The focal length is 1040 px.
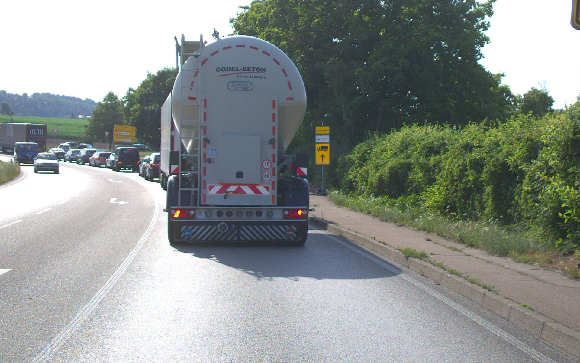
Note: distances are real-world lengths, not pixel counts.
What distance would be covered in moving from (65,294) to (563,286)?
569 centimetres

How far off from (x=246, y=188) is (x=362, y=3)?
28.5 metres

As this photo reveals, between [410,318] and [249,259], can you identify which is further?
[249,259]

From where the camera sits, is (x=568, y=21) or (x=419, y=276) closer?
(x=568, y=21)

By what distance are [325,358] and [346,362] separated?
27 cm

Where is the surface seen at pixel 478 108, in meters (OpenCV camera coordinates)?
(8.17, -2.95, 44.31)

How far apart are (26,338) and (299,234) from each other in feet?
31.7

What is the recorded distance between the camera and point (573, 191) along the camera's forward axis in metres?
16.1

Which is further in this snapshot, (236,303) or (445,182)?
(445,182)

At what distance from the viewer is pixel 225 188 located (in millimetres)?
18015

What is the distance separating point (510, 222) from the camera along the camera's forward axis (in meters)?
20.0

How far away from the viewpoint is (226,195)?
709 inches

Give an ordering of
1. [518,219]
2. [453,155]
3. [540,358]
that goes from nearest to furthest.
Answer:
[540,358] → [518,219] → [453,155]

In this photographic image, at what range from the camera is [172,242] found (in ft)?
62.3

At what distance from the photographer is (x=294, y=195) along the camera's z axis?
1815 cm

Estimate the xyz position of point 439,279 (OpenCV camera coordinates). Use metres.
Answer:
(1.95, 1.30, 13.32)

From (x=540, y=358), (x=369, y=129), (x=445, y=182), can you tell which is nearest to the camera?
(x=540, y=358)

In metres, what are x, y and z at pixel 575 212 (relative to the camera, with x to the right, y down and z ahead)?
(4.46, 0.53, 16.07)

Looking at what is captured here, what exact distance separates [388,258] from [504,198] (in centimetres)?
420

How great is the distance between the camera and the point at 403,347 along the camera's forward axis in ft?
28.1

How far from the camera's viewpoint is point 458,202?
23.4m

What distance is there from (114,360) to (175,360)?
466 millimetres

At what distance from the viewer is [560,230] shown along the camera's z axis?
1630cm
